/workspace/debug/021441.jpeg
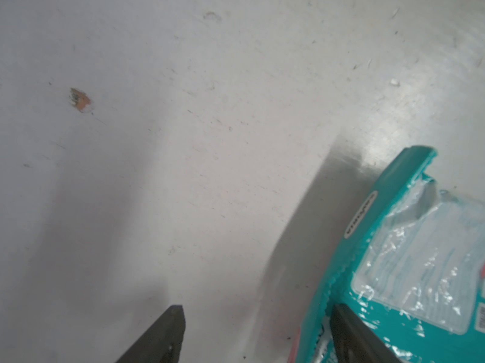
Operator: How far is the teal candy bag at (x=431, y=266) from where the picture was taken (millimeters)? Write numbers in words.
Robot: eighty-six millimetres
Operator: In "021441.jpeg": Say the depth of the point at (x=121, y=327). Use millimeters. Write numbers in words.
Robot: one hundred fifteen millimetres
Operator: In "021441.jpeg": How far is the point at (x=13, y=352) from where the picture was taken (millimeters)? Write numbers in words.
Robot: one hundred twenty-one millimetres
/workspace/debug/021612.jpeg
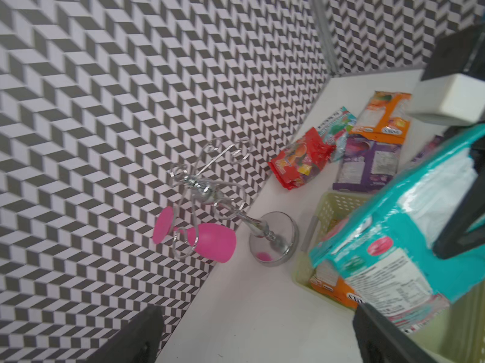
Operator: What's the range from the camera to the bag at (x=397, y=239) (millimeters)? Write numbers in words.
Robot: one hundred fifty-three millimetres
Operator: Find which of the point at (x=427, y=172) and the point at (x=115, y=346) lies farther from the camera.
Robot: the point at (x=427, y=172)
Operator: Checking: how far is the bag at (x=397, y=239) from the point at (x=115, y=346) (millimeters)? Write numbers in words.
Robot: one hundred eighty-five millimetres
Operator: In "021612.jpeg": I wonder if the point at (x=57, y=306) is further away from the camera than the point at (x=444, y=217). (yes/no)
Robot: yes
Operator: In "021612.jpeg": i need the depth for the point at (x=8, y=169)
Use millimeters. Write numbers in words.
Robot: three hundred forty millimetres
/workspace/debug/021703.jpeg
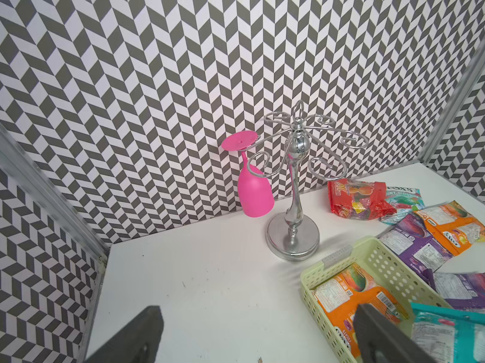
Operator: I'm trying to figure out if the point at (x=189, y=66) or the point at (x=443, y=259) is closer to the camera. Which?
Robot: the point at (x=189, y=66)
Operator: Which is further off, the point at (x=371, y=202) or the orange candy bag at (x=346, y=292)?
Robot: the point at (x=371, y=202)
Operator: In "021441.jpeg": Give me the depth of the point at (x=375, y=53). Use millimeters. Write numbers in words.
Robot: ninety-two millimetres
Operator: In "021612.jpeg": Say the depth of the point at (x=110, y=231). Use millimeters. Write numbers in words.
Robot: four hundred fifty-four millimetres
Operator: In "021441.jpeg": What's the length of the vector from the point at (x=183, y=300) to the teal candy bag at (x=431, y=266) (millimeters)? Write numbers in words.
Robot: one hundred twenty-three millimetres
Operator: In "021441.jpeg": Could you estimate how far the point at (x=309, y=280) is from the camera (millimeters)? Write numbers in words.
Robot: one hundred seven millimetres
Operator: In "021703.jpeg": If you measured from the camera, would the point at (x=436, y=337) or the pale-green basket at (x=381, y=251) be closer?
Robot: the point at (x=436, y=337)
